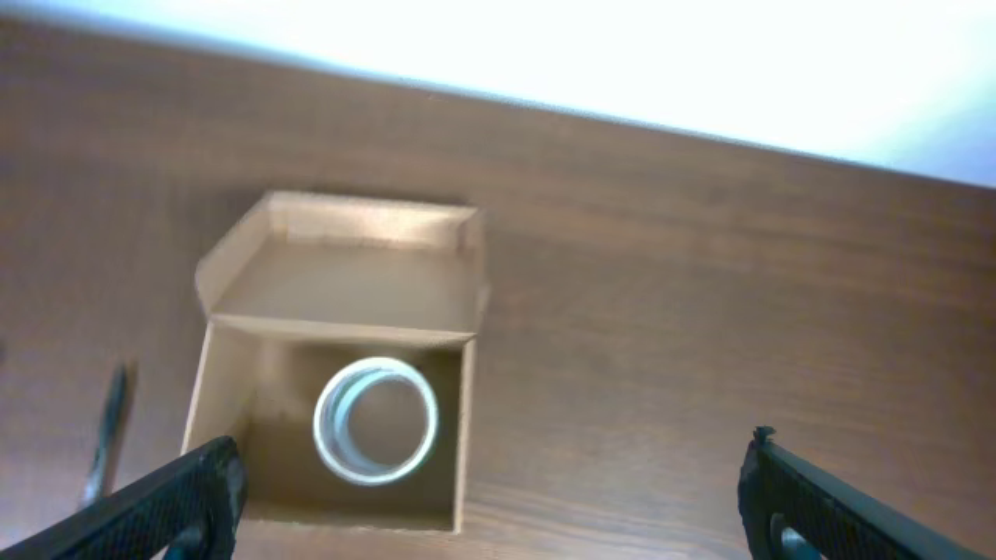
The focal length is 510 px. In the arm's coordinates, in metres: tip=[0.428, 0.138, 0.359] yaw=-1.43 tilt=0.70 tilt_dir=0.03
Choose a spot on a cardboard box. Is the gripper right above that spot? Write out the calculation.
Cardboard box: pixel (340, 279)
Where the gripper would land: (459, 430)
Gap right in the image ≈ -0.099 m
Gap up in the image ≈ 0.116 m
Image right, in the arm's axes = (cos(yaw), sin(yaw)) = (cos(-1.43), sin(-1.43)) = (0.140, -0.990)
Image up, in the arm's axes = (-sin(yaw), cos(yaw)) = (0.990, 0.140)
Move = gap right * image right + gap up * image up = -0.099 * (0.140, -0.990) + 0.116 * (0.990, 0.140) = (0.101, 0.114) m
New position = tip + move = (0.428, 0.138) + (0.101, 0.114) = (0.529, 0.252) m
Distance to move = sqrt(0.101^2 + 0.114^2) = 0.152 m
Lined up (within 0.02 m)? 0.152 >= 0.02, so no
